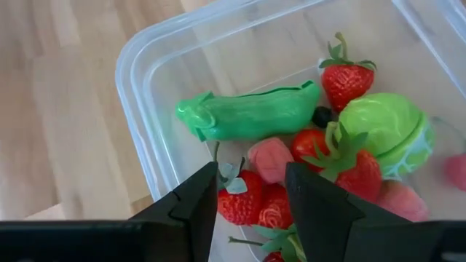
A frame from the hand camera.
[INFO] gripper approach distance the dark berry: 5.9 centimeters
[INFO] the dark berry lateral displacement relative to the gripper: Right: 5.0 centimeters
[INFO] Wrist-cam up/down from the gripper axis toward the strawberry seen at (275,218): Down
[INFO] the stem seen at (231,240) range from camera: 15.5 centimeters
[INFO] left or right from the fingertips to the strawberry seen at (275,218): Right
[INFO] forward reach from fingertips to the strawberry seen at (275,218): 1.8 centimeters
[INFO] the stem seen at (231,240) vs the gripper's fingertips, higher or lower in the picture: Lower
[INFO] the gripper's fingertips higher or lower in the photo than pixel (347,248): Higher
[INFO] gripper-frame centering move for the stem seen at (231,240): Left: 1.2 centimeters and down: 6.4 centimeters
